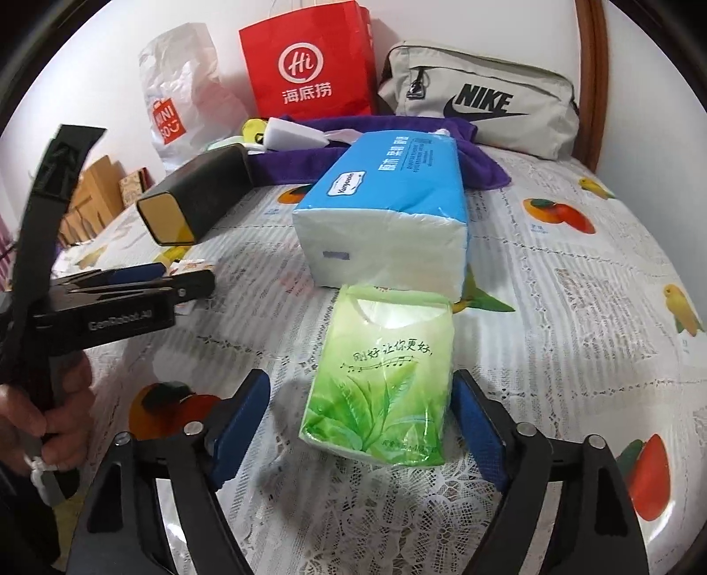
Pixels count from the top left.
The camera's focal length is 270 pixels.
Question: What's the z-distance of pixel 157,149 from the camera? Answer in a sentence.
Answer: The range from the camera to pixel 157,149 is 417 millimeters.

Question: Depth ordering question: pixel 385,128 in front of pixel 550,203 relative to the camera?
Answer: nope

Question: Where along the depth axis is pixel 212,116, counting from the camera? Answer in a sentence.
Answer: In this image, the depth of pixel 212,116 is roughly 375 millimeters.

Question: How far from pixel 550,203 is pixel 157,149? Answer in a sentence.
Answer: From pixel 157,149 to pixel 550,203 it is 728 millimeters.

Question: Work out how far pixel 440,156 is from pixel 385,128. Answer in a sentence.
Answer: The segment joining pixel 440,156 and pixel 385,128 has a length of 292 millimeters.

